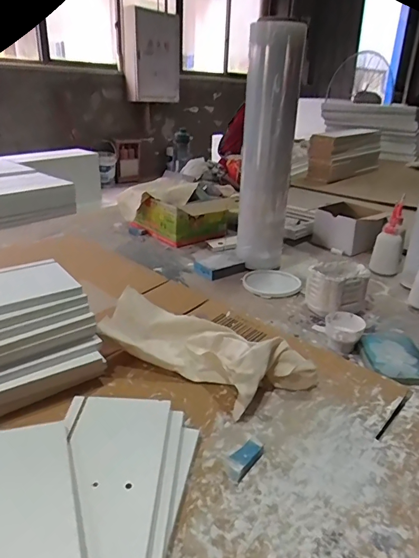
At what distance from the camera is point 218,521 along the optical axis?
423 millimetres

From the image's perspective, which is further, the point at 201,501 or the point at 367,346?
the point at 367,346

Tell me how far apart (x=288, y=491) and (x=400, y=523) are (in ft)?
0.367

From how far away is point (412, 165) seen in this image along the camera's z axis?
252.5 cm

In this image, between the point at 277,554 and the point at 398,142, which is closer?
the point at 277,554

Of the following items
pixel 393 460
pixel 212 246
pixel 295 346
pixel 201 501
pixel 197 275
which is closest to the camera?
pixel 201 501

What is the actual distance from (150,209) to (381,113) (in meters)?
1.713

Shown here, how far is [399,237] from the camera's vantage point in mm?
1005

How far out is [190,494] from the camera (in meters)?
0.448

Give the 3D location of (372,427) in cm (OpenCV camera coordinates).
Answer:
(21.0, 19.2, 54.5)

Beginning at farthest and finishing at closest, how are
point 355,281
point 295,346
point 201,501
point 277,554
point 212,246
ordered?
1. point 212,246
2. point 355,281
3. point 295,346
4. point 201,501
5. point 277,554

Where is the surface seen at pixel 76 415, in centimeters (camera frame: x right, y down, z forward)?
(-15.5, 16.0, 49.4)

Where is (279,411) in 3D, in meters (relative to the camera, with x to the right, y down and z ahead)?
(0.094, 0.177, 0.567)

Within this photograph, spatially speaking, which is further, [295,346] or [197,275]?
[197,275]

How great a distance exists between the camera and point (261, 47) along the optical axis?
31.26 inches

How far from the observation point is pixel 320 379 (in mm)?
617

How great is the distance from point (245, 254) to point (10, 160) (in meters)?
1.840

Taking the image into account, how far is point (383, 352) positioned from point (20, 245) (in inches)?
33.84

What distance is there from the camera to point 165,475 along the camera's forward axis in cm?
43.7

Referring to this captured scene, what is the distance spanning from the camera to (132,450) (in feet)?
1.475

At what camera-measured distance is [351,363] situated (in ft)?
2.212

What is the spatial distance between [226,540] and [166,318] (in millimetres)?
353

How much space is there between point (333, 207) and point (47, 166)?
1814 millimetres
